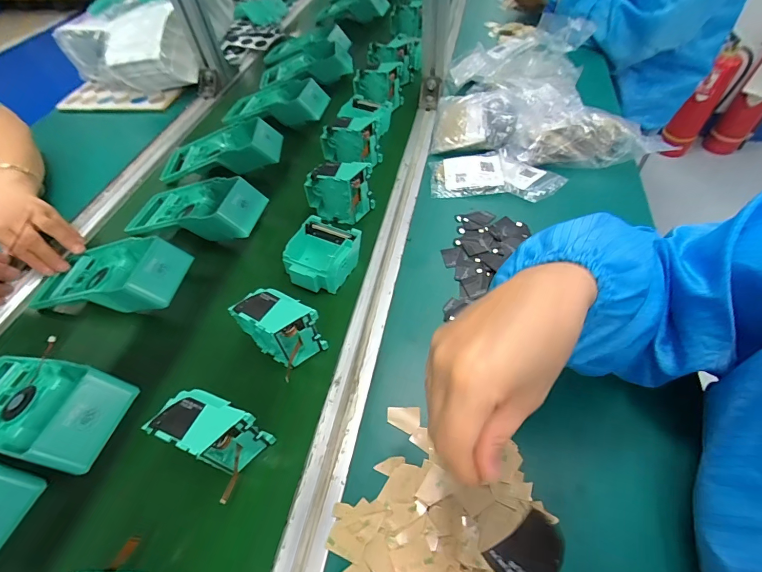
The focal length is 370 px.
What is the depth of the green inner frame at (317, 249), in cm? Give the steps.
Opposite edges: (286, 244), (355, 267)
Real size: about 8.8 cm
Size in the image = sqrt((355 - 286)^2 + (267 - 244)^2) = 73 px
Distance from the camera = focal length * real size / size in the image = 370 * 8.8 / 73 = 44.6 cm
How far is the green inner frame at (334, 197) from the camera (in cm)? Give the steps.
Opposite edges: (305, 193), (371, 193)
Real size: about 8.7 cm
Size in the image = 371 - 305 = 66 px
Distance from the camera = focal length * real size / size in the image = 370 * 8.7 / 66 = 48.8 cm
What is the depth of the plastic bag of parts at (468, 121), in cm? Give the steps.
Opposite edges: (435, 122), (515, 121)
Real size: about 12.9 cm
Size in the image = sqrt((515 - 435)^2 + (122 - 121)^2) = 80 px
Distance from the camera = focal length * real size / size in the image = 370 * 12.9 / 80 = 59.7 cm
